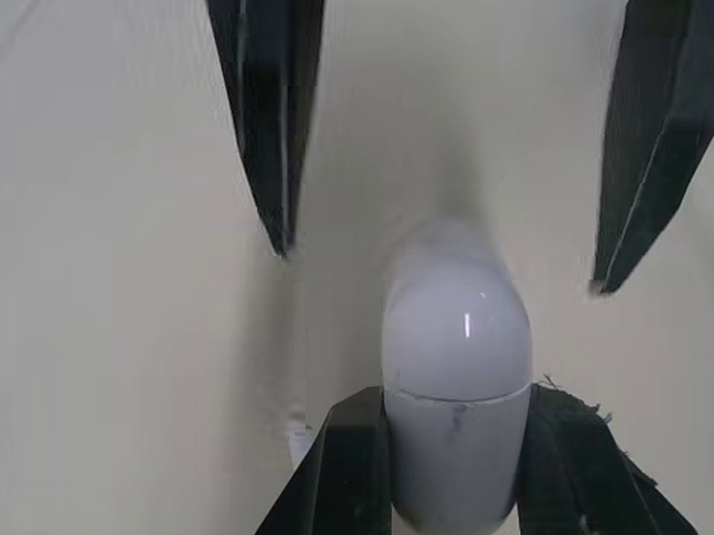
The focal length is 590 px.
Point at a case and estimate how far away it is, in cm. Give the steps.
Location: (454, 383)
Edges: (383, 383), (531, 383)
Size in the image = 531 - 383 = 148 px
Actual size ~ 1.9 cm
Distance from the camera = focal length * actual size / size in the image = 590 * 1.9 / 148 = 7.6 cm
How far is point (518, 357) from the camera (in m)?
0.076
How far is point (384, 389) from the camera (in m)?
0.079
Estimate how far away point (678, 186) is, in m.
0.084
